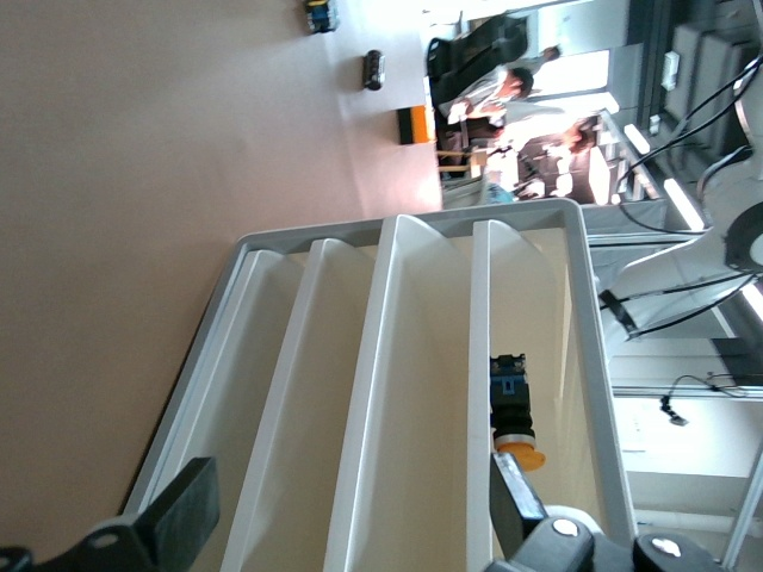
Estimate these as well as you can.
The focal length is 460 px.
If this shot were displayed unmirrored, unlike a selfie preview, is the drawer fronts near (394,395) on the left or right of the orange cap near (515,411)? -> left
Which way, left or right, should a helper shove the orange cap near (515,411), as seen by the camera, so the gap between it and the gripper shrinks? -> left
